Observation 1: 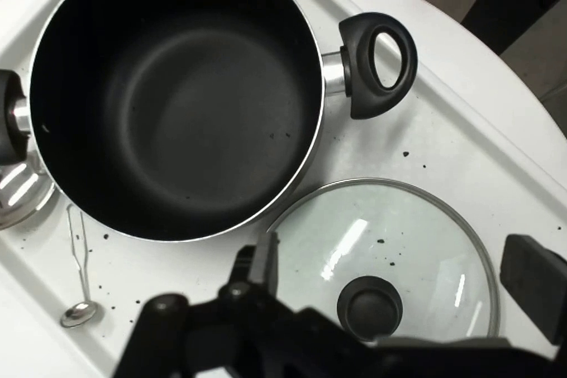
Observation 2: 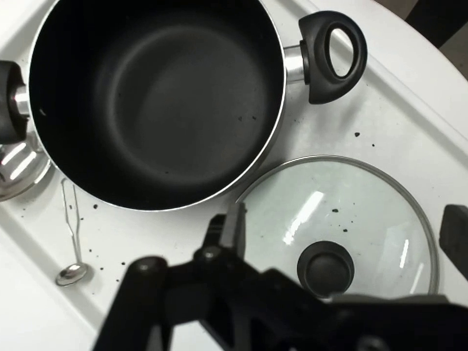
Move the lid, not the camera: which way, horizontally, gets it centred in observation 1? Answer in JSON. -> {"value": "left"}
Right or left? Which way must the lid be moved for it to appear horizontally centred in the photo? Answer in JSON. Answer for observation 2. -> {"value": "left"}
